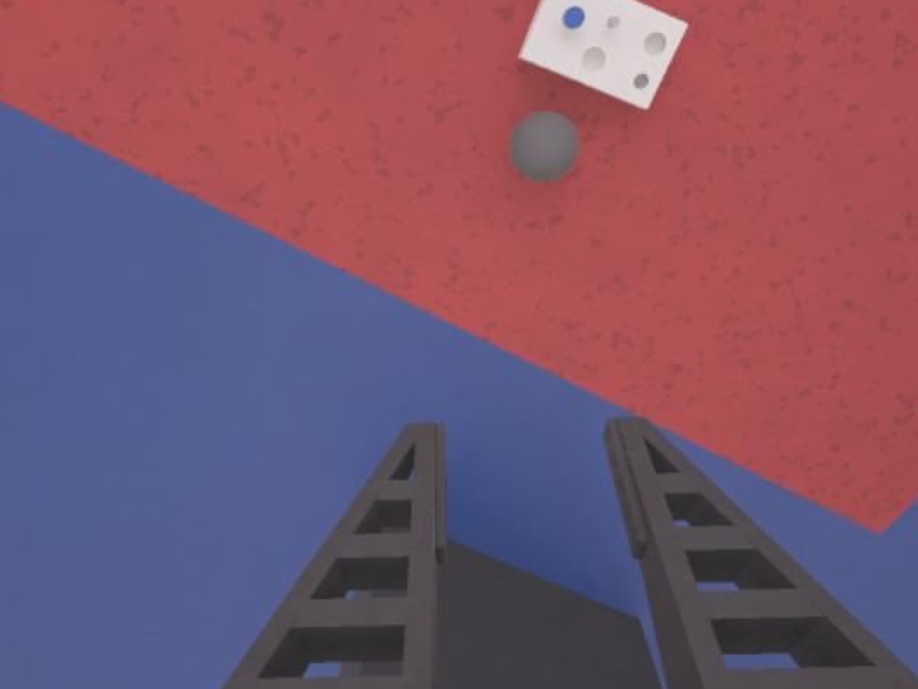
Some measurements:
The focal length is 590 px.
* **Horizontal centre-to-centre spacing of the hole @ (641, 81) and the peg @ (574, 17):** 2.1 inches
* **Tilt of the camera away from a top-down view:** 27°
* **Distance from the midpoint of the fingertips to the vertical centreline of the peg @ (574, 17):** 3.5 inches
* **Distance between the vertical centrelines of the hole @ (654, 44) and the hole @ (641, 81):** 0.8 inches
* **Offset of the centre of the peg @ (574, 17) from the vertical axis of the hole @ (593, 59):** 1.0 inches
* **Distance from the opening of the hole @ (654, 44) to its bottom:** 0.2 inches
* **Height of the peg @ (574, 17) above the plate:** 0.3 inches
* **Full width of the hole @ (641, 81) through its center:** 0.3 inches
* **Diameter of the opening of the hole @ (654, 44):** 0.5 inches
